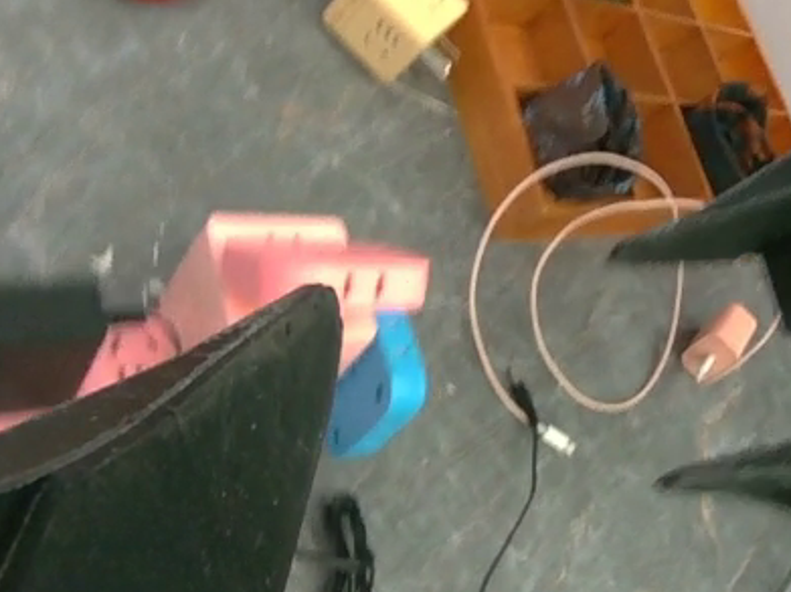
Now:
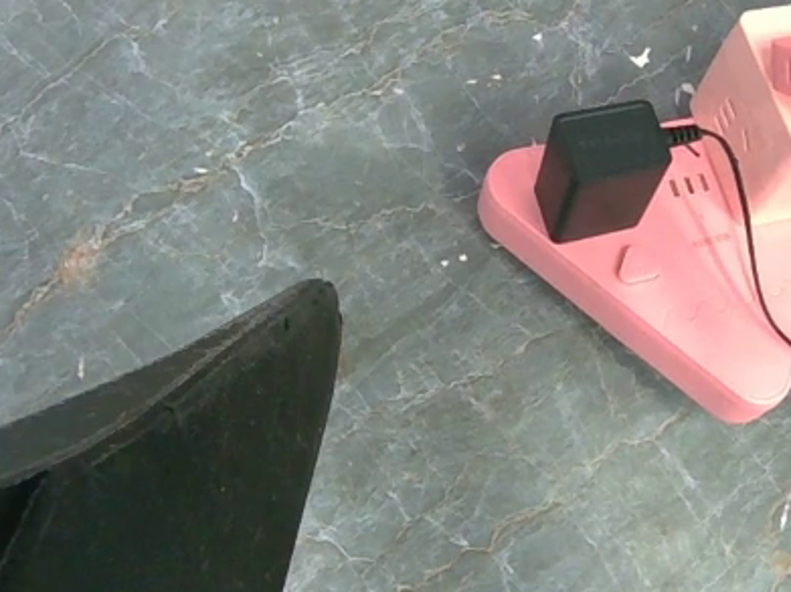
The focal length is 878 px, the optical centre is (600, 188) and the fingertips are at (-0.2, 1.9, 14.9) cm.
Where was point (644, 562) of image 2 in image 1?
out of view
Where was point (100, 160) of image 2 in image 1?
out of view
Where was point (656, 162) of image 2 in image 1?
[90, 337]
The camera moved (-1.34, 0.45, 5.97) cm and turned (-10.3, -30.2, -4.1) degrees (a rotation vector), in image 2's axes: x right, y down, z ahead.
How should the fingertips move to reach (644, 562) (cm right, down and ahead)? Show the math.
In image 1: out of view, so can't triangulate
Estimated depth ≈ 32.9 cm
Right of the camera = (x − centre x) × depth ÷ focal length = (644 − 600) × 32.9 ÷ 878 = 1.6 cm
Down from the camera = (y − centre y) × depth ÷ focal length = (562 − 188) × 32.9 ÷ 878 = 14.0 cm
Offset = (right, down, depth) − fingertips = (1.6, 14.0, 32.9) − (-0.2, 1.9, 14.9) = (1.8, 12.1, 18.0) cm
Would the fingertips close on that exact spot? no
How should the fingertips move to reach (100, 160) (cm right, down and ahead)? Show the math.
In image 1: out of view, so can't triangulate
Estimated depth ≈ 31.5 cm
Right of the camera ≈ -18.1 cm
Down from the camera ≈ -1.0 cm
Offset = (right, down, depth) − fingertips = (-18.1, -1.0, 31.5) − (-0.2, 1.9, 14.9) = (-17.9, -2.9, 16.6) cm
Would the fingertips close on that exact spot? no
